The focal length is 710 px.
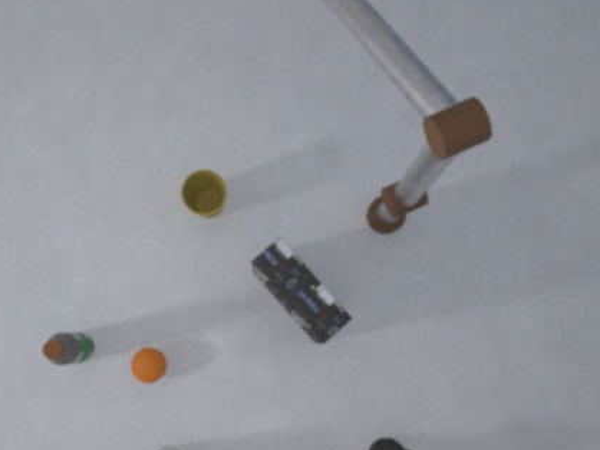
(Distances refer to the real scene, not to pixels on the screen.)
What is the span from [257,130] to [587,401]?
2.619 ft

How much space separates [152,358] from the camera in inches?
48.58

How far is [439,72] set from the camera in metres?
1.40

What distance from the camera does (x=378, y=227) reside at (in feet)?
4.30

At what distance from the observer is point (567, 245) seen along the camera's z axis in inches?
53.45

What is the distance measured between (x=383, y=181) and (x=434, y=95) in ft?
1.76

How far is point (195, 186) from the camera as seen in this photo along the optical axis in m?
1.29

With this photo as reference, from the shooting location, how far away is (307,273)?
1.11m

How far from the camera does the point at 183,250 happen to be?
4.334 feet

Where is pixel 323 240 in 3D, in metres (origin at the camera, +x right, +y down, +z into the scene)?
(0.044, 0.030, 1.336)

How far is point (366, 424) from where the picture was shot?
1288 mm

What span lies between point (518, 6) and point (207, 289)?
0.81 metres

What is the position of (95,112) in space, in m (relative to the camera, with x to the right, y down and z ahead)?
(-0.388, -0.212, 1.353)
